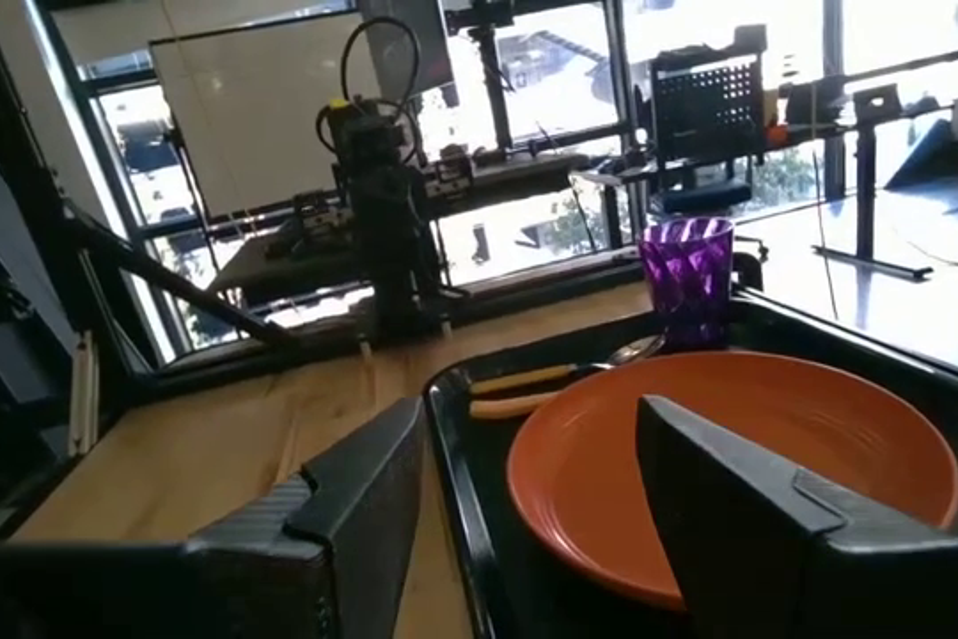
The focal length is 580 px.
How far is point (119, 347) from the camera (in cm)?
70.1
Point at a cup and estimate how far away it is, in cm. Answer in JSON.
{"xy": [687, 245], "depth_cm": 55.7}
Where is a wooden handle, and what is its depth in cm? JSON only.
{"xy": [549, 373], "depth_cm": 56.6}
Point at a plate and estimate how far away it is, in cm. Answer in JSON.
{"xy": [820, 416], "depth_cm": 38.7}
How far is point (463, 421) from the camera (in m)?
0.523
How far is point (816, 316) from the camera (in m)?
0.539
